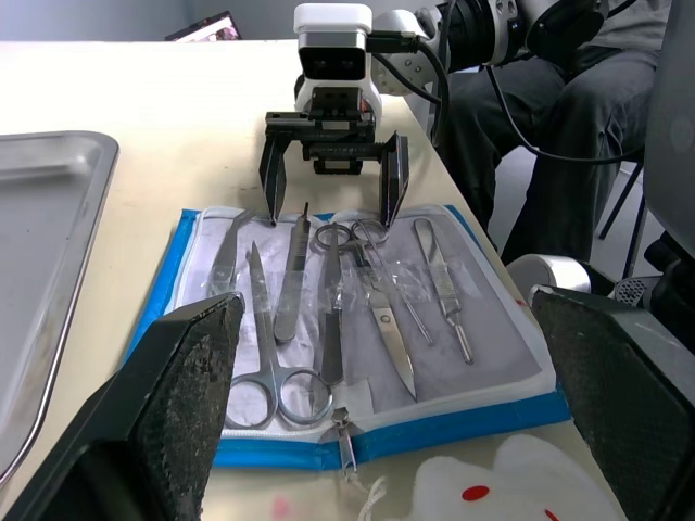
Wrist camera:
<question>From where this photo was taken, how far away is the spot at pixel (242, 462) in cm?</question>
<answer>15.5</answer>
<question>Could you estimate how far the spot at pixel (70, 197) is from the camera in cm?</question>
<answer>30.6</answer>
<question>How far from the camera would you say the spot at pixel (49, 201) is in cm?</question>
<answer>30.0</answer>
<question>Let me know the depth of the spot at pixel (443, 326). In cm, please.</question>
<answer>21.5</answer>
